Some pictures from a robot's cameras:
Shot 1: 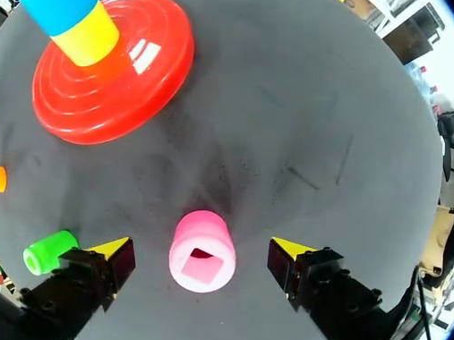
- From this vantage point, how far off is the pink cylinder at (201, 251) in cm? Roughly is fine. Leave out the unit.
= 8
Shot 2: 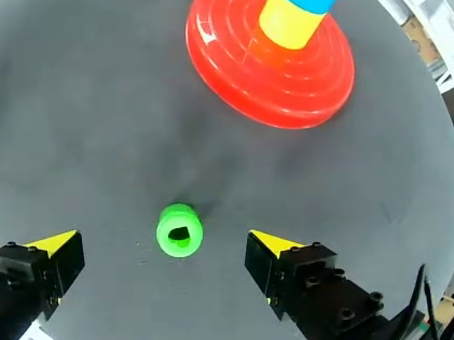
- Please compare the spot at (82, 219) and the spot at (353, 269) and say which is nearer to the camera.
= spot at (82, 219)
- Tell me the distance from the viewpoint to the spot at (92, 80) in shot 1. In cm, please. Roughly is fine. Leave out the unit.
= 11
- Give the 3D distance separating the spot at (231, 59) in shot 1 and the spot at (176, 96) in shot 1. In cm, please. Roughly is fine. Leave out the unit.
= 6
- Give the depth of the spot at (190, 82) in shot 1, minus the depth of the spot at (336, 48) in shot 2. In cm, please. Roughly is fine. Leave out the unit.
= -4
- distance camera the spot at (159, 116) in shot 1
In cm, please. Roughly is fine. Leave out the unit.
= 13
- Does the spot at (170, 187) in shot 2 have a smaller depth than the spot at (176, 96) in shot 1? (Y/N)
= N
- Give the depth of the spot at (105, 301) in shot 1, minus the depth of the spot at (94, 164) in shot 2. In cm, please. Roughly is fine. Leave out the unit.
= -9
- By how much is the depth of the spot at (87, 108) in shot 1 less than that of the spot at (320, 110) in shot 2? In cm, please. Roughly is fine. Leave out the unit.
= 6
